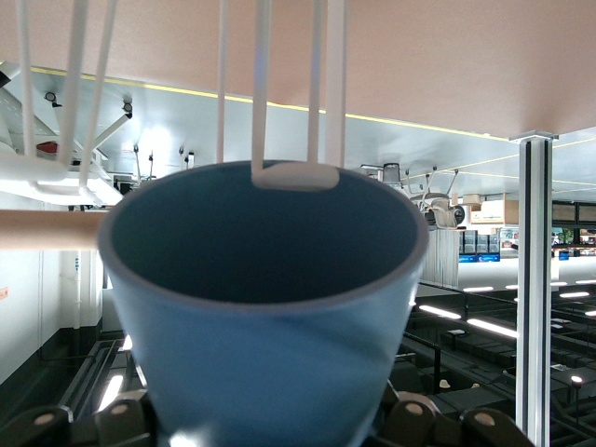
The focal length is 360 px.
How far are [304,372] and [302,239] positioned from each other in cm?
5.6

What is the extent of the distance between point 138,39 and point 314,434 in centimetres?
33.4

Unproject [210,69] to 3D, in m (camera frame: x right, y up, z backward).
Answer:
(-0.091, 0.159, -0.362)

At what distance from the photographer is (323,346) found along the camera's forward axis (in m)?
0.070

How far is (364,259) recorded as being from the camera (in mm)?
114

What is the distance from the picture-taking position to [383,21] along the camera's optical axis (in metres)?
0.275

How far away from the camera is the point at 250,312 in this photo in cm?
6.4

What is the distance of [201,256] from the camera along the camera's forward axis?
11.8 centimetres

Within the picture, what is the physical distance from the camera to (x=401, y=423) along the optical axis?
4.00 inches

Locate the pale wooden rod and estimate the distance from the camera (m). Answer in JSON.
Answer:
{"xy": [47, 228], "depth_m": 0.111}

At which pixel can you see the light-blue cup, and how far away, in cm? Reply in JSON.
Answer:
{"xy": [260, 307], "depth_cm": 6.5}

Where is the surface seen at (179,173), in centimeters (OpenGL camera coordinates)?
(-3.5, 1.6, -10.4)

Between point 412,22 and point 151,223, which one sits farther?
point 412,22

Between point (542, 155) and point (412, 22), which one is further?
point (542, 155)

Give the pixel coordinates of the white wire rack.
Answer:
(264, 93)

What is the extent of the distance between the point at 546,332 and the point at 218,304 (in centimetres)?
73.3

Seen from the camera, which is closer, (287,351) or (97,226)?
(287,351)

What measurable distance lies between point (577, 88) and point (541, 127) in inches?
6.72

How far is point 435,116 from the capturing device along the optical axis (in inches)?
20.03

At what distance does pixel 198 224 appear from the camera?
11.2 cm
